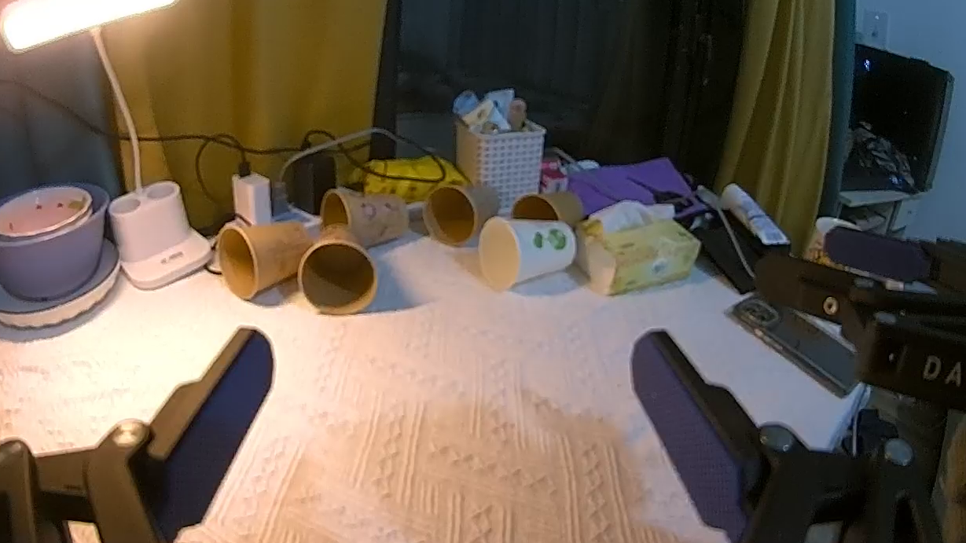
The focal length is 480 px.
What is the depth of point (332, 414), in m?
0.317
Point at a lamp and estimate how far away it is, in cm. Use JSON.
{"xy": [157, 246], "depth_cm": 46.3}
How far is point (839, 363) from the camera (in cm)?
33.7
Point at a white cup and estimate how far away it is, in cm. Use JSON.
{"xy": [515, 249], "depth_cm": 46.0}
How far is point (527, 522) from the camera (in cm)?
24.1
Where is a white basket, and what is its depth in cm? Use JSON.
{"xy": [501, 161], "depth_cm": 63.0}
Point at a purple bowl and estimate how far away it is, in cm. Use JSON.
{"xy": [43, 267], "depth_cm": 32.8}
